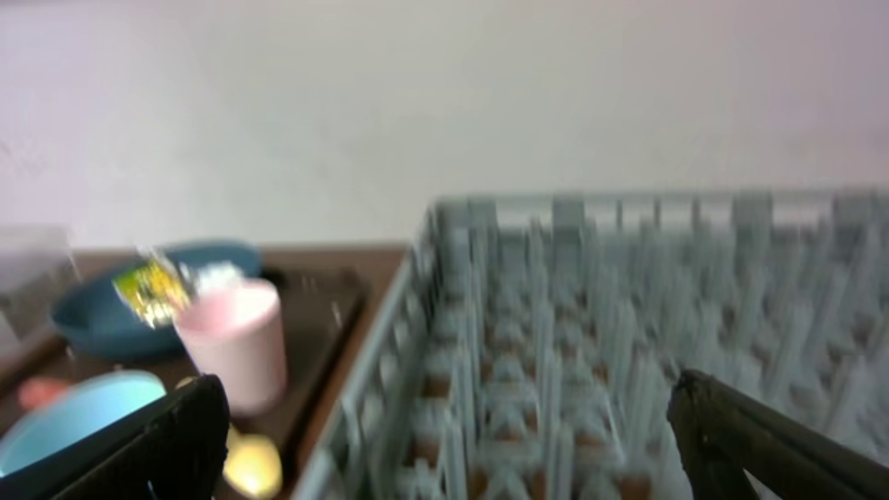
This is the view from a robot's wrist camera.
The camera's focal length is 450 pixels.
My fingers vs the light blue cup @ (113, 395): how far apart, left to right in millimetres? Format: JSON Positive means right.
Answer:
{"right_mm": -206}
